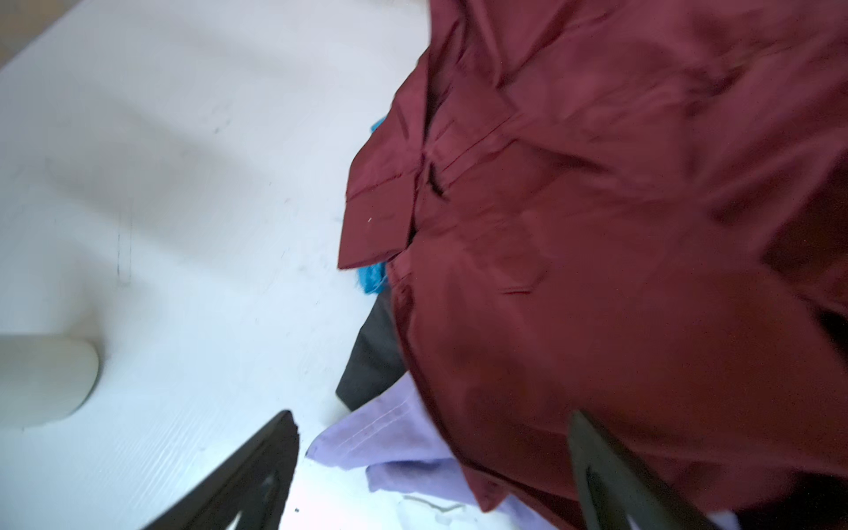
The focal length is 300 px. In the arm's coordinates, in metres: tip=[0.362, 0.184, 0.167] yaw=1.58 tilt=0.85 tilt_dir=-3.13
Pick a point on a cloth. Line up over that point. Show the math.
Cloth: at (390, 440)
Spot straight below the gripper: (427, 411)
Error right in the picture ≈ -0.022 m
Error up in the picture ≈ -0.016 m
Picture right, in the arm's axes = (cos(yaw), sin(yaw)) = (cos(1.58), sin(1.58)) = (-0.009, 1.000)
Picture up, in the arm's axes = (-sin(yaw), cos(yaw)) = (-1.000, -0.009)
Move = error right · picture right + error up · picture up = -0.022 · (-0.009, 1.000) + (-0.016) · (-1.000, -0.009) = (0.016, -0.022) m
New position = tip + move = (0.362, 0.184) + (0.016, -0.022) = (0.378, 0.162) m
Distance to move = √(0.016² + (-0.022)²) = 0.027 m
Lined up already (within 0.02 m)? 0.027 ≥ 0.02, so no
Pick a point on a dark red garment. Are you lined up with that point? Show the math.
Dark red garment: at (596, 229)
Spot straight below the gripper: (427, 411)
Error right in the picture ≈ 0.086 m
Error up in the picture ≈ 0.079 m
Picture right, in the arm's axes = (cos(yaw), sin(yaw)) = (cos(1.58), sin(1.58)) = (-0.009, 1.000)
Picture up, in the arm's axes = (-sin(yaw), cos(yaw)) = (-1.000, -0.009)
Move = error right · picture right + error up · picture up = 0.086 · (-0.009, 1.000) + 0.079 · (-1.000, -0.009) = (-0.080, 0.085) m
New position = tip + move = (0.362, 0.184) + (-0.080, 0.085) = (0.282, 0.269) m
Distance to move = √((-0.080)² + 0.085²) = 0.117 m
Lined up (within 0.02 m)? 0.117 ≥ 0.02, so no
